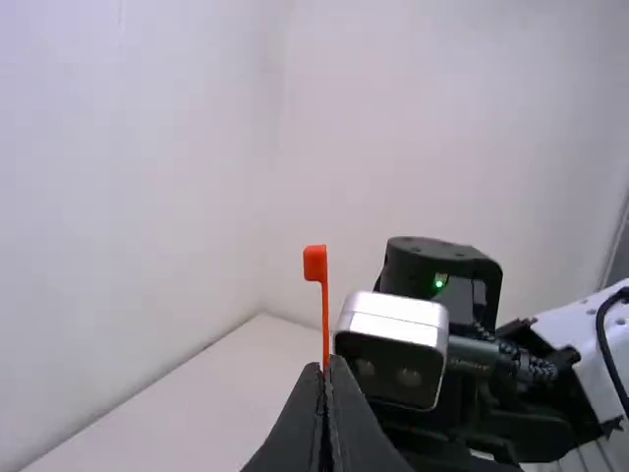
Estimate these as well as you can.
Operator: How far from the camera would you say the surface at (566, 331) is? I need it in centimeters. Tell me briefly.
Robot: Depth: 25.4 cm.
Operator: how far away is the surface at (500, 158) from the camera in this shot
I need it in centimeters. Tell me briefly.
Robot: Around 80.9 cm.
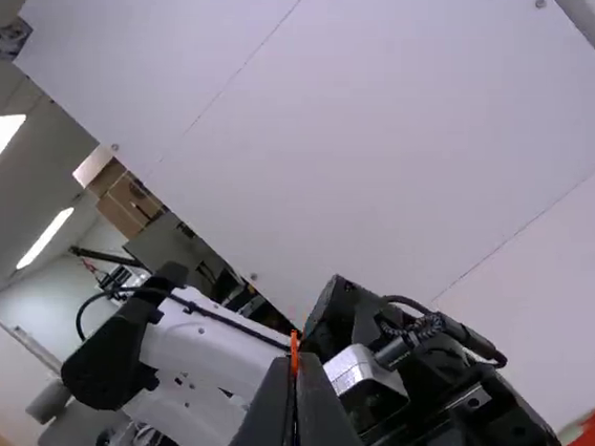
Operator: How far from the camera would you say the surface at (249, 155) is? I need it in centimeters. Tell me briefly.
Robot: Depth: 81.1 cm.
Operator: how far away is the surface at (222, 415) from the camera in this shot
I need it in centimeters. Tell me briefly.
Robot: Around 39.2 cm.
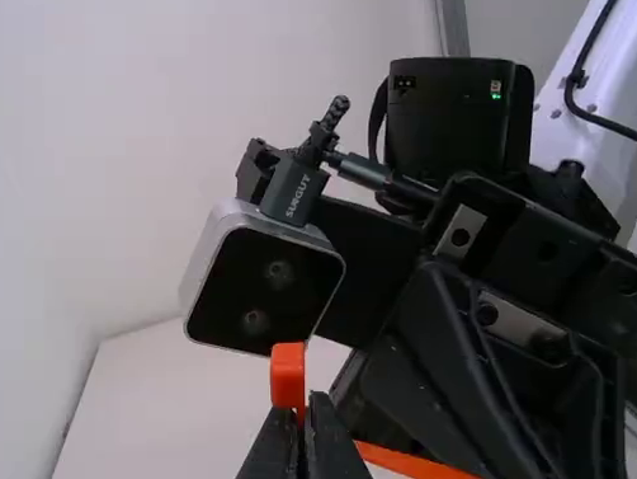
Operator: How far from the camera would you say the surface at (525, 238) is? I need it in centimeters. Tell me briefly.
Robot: Depth: 15.5 cm.
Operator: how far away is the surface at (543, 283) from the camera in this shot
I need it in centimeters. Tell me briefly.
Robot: Around 15.8 cm.
